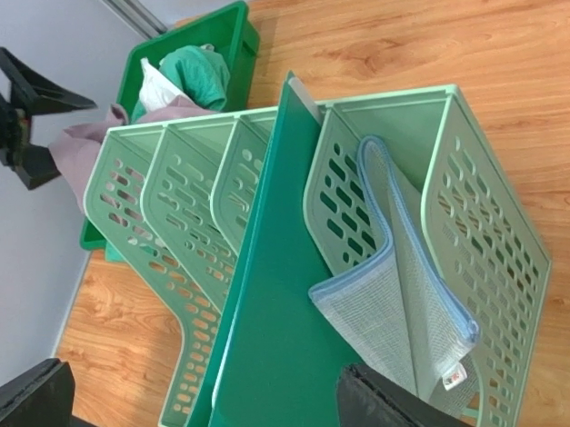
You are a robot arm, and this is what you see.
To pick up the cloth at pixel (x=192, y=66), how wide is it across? approx. 3.5 inches
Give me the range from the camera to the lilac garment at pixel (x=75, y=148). approx. 28.0 inches
